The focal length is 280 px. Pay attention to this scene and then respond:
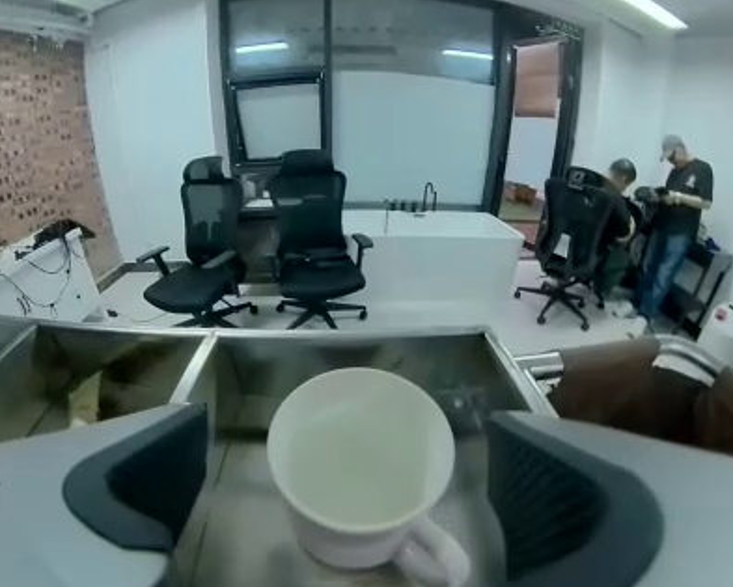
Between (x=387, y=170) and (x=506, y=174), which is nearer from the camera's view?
(x=387, y=170)

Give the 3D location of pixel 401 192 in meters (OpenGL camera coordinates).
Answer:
(0.359, 0.991, -2.657)

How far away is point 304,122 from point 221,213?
1357mm

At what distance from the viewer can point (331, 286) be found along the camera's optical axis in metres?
1.550

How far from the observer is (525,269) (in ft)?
8.905

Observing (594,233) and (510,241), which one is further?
(510,241)

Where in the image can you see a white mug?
(359,459)

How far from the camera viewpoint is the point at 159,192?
84.20 inches

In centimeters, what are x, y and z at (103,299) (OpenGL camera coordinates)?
(-251.0, -8.9, -204.1)

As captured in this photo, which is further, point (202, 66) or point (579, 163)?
point (579, 163)

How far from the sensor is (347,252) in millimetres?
1920

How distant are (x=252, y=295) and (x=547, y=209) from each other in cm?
242.8

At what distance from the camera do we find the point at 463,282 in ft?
7.384

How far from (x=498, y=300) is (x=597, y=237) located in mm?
929

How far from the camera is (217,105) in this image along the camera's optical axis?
191.9cm

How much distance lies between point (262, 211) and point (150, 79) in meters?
1.745

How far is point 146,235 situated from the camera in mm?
2333

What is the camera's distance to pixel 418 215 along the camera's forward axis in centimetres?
254.5
